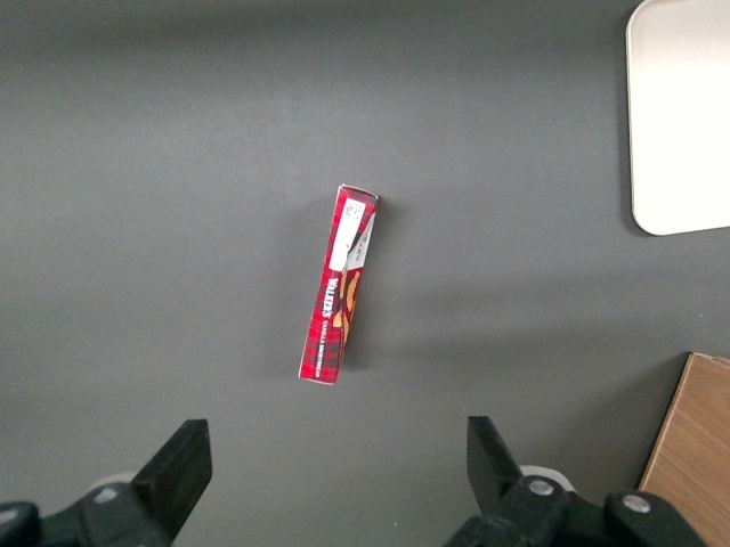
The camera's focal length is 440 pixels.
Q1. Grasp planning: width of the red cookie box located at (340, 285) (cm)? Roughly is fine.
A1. roughly 4 cm

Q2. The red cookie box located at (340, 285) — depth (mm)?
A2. Depth: 503 mm.

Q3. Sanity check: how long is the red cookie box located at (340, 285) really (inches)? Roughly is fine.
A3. Best guess, 9 in.

